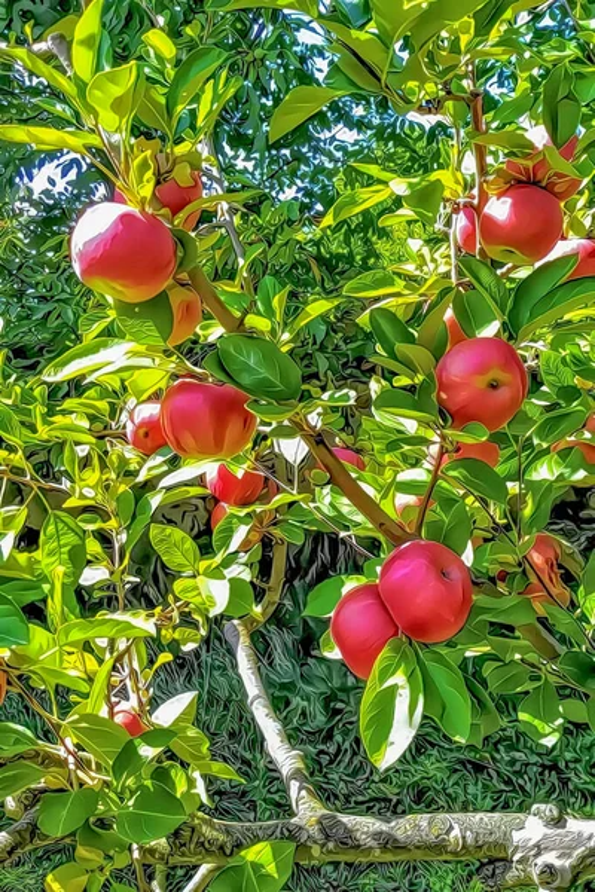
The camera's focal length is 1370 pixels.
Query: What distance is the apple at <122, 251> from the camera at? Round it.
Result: ~89cm.
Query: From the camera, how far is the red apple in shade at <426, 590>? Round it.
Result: ~95cm.
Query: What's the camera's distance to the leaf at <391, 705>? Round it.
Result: ~91cm.
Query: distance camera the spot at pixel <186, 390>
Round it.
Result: ~104cm.
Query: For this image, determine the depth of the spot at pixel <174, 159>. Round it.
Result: ~96cm.
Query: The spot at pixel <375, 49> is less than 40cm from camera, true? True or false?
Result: False.
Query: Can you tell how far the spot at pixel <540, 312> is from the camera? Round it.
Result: ~97cm.
